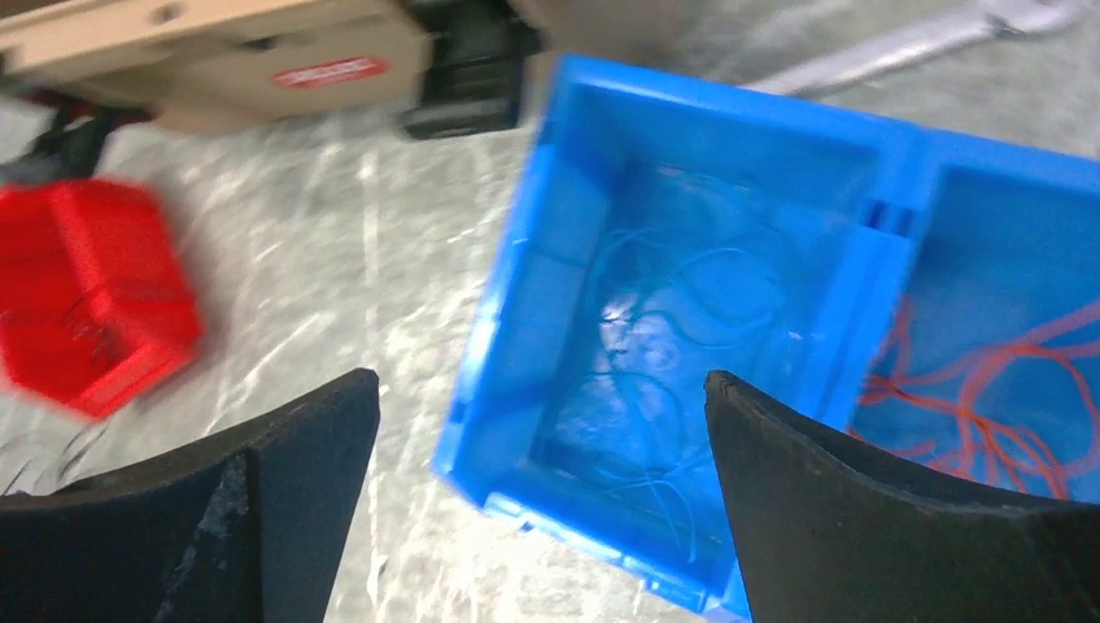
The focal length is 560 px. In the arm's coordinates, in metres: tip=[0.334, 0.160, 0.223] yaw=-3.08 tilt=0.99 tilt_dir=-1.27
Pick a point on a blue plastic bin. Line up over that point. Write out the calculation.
Blue plastic bin: at (708, 247)
Where the gripper would land: (668, 363)
Gap right in the picture ≈ 0.025 m
Gap up in the picture ≈ 0.070 m
Picture right, in the arm's axes = (cos(yaw), sin(yaw)) = (cos(-3.08), sin(-3.08)) = (-0.998, -0.062)
Picture up, in the arm's axes = (-sin(yaw), cos(yaw)) = (0.062, -0.998)
Move = gap right × picture right + gap up × picture up = 0.025 × (-0.998, -0.062) + 0.070 × (0.062, -0.998) = (-0.021, -0.071) m
Goal = tip + move = (0.334, 0.160) + (-0.021, -0.071) = (0.313, 0.089) m
Distance to move = √((-0.021)² + (-0.071)²) = 0.074 m
Lined up before moving (within 0.02 m)? 0.074 ≥ 0.02, so no
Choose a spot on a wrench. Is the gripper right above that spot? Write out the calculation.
Wrench: at (899, 51)
Where the gripper would land: (668, 363)
Gap right in the picture ≈ 0.131 m
Gap up in the picture ≈ 0.173 m
Picture right, in the arm's axes = (cos(yaw), sin(yaw)) = (cos(-3.08), sin(-3.08)) = (-0.998, -0.062)
Picture up, in the arm's axes = (-sin(yaw), cos(yaw)) = (0.062, -0.998)
Move = gap right × picture right + gap up × picture up = 0.131 × (-0.998, -0.062) + 0.173 × (0.062, -0.998) = (-0.120, -0.181) m
Goal = tip + move = (0.334, 0.160) + (-0.120, -0.181) = (0.214, -0.021) m
Distance to move = √((-0.120)² + (-0.181)²) = 0.217 m
Lined up (within 0.02 m)? 0.217 ≥ 0.02, so no
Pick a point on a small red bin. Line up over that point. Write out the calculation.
Small red bin: at (97, 271)
Where the gripper would land: (668, 363)
Gap right in the picture ≈ -0.386 m
Gap up in the picture ≈ 0.062 m
Picture right, in the arm's axes = (cos(yaw), sin(yaw)) = (cos(-3.08), sin(-3.08)) = (-0.998, -0.062)
Picture up, in the arm's axes = (-sin(yaw), cos(yaw)) = (0.062, -0.998)
Move = gap right × picture right + gap up × picture up = -0.386 × (-0.998, -0.062) + 0.062 × (0.062, -0.998) = (0.389, -0.038) m
Goal = tip + move = (0.334, 0.160) + (0.389, -0.038) = (0.723, 0.122) m
Distance to move = √(0.389² + (-0.038)²) = 0.391 m
Lined up before moving (within 0.02 m)? 0.391 ≥ 0.02, so no
